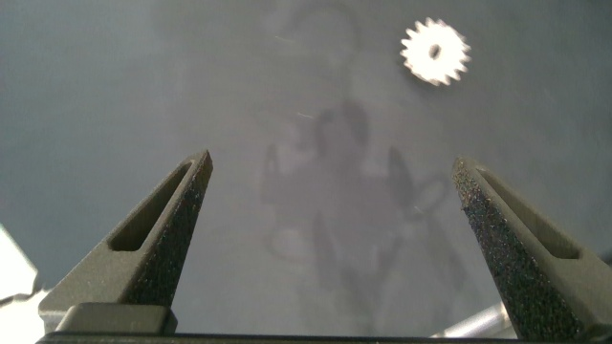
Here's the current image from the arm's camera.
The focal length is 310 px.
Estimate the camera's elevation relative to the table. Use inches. 10.7
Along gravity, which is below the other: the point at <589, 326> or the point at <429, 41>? point at <429, 41>
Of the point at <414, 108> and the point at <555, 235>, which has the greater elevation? point at <555, 235>
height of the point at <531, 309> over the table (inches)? 7.9
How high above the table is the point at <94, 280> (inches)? 8.4
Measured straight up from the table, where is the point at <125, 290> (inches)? 8.4
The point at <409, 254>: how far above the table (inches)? 0.0
